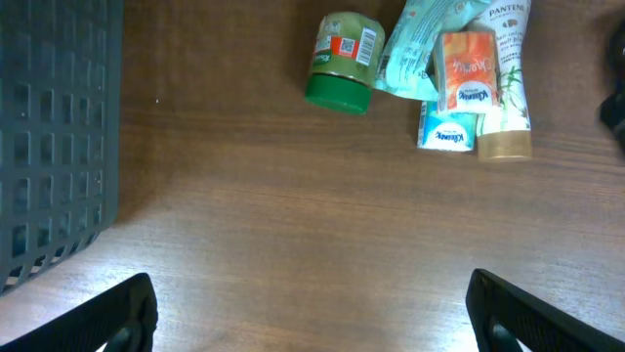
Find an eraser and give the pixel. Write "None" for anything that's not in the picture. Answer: None
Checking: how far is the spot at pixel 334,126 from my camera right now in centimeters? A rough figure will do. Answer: 37
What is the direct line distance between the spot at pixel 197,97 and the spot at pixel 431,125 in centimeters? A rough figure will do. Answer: 27
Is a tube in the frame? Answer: Yes
